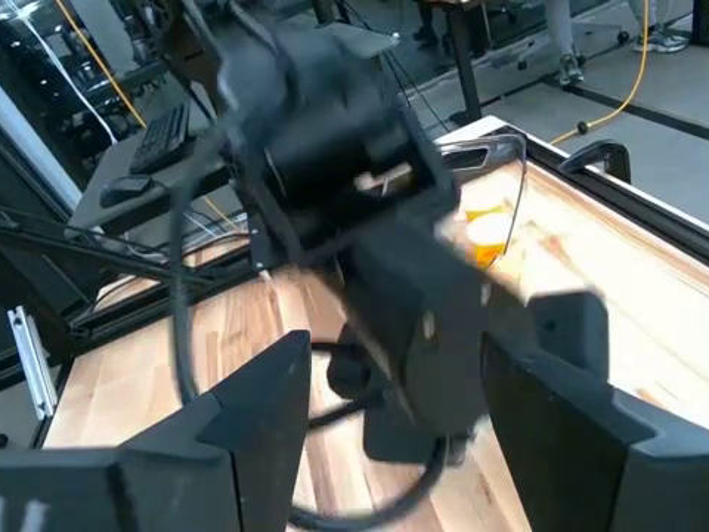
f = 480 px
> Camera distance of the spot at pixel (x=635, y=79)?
2.62 m
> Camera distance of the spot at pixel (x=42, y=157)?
3.00 m
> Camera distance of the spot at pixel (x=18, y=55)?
3.13 m
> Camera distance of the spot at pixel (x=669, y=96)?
2.36 m
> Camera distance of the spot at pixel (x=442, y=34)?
3.47 m
